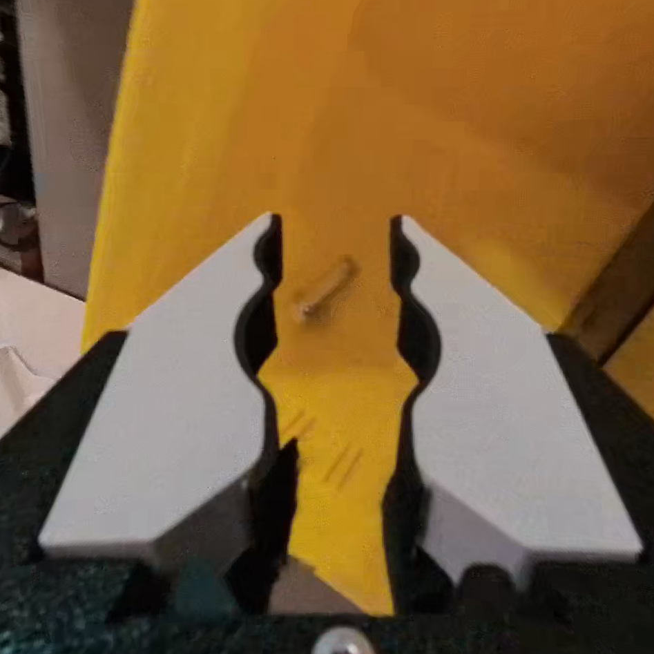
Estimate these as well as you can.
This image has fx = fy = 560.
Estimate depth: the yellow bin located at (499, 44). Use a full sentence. The distance from the camera to the yellow bin located at (499, 44) is 8 inches.
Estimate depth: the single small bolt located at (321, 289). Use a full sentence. The distance from the camera to the single small bolt located at (321, 289) is 10 inches.
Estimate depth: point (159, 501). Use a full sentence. The distance from the camera to point (159, 501) is 3 inches.
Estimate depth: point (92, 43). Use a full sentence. The distance from the camera to point (92, 43) is 11 inches.
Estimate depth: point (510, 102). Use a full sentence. The distance from the camera to point (510, 102) is 8 inches.
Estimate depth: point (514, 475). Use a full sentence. The distance from the camera to point (514, 475) is 3 inches.
